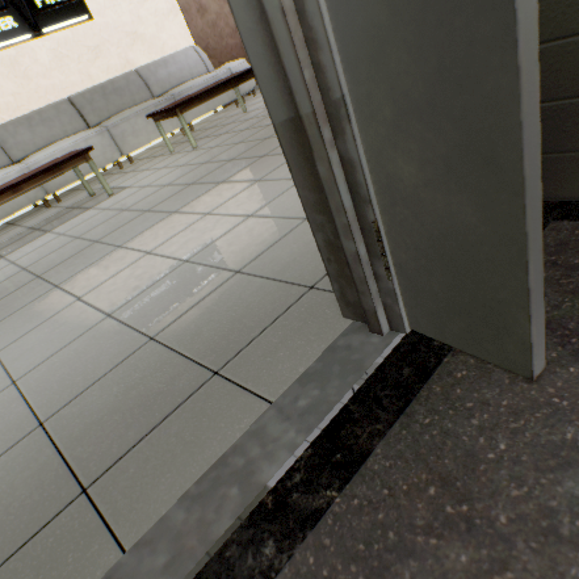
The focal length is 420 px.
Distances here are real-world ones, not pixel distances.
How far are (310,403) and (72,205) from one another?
5.32 meters

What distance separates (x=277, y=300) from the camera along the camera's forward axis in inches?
65.2

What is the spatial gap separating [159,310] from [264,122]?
3974 mm

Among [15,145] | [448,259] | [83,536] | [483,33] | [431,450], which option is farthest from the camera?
[15,145]

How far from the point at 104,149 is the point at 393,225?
6.35 meters

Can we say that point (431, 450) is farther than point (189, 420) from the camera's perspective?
No

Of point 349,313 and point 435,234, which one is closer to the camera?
point 435,234

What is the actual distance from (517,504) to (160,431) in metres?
0.97

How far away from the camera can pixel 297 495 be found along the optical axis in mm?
899

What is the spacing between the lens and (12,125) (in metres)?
6.23

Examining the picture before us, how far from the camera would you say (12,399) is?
5.81 feet

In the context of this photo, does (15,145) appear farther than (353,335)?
Yes

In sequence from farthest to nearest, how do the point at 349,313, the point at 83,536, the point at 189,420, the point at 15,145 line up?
1. the point at 15,145
2. the point at 349,313
3. the point at 189,420
4. the point at 83,536

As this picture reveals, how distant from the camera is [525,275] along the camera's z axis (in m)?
0.78

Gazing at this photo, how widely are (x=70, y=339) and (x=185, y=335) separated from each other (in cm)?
76

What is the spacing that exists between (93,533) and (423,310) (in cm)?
102

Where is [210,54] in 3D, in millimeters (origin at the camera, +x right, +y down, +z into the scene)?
(-1431, -4266, 8203)

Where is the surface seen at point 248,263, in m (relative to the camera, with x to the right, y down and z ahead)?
(-0.19, -0.12, 2.05)

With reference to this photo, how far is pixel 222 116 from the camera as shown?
24.7ft

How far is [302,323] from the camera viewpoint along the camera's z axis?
57.4 inches

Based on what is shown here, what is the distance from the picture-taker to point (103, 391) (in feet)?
5.12

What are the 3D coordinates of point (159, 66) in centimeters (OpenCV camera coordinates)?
(-215, -367, 744)

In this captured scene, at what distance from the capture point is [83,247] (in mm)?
3492
